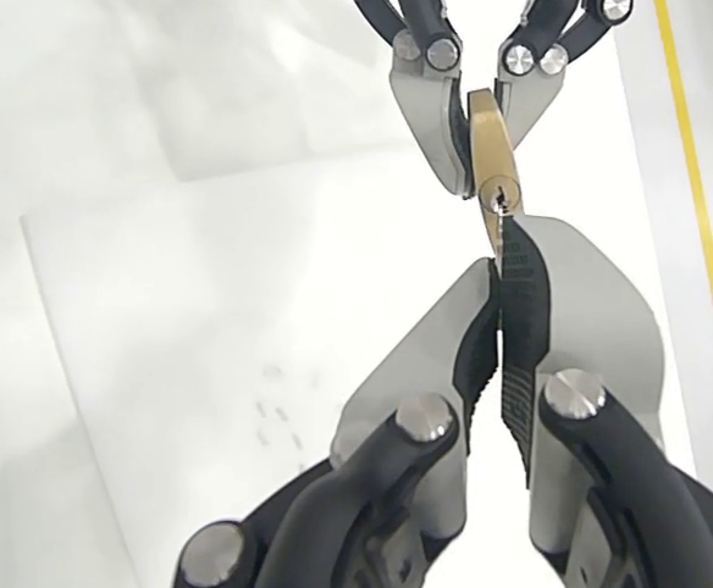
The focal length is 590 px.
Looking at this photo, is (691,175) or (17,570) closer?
(17,570)

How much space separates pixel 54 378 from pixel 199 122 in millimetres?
122

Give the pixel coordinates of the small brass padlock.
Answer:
(488,154)

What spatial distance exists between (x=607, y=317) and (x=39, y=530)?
0.747 ft

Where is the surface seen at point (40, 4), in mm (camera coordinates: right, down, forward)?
(-127, -117, 246)

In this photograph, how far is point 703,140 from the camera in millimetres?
1990

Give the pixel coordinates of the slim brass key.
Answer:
[495, 238]

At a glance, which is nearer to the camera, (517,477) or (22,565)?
(22,565)

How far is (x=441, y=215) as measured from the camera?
13.22 inches

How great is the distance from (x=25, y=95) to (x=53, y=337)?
3.72 inches

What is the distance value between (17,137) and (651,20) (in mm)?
2222

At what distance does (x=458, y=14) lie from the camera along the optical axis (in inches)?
14.15

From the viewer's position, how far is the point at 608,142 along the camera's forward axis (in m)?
0.43

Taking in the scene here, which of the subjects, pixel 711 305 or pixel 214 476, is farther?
pixel 711 305

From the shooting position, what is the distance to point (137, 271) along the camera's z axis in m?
0.26

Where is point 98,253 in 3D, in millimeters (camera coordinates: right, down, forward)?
(-101, -17, 252)

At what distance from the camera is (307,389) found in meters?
0.29

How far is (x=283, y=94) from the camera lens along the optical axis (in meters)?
0.29

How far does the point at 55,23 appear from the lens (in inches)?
9.77
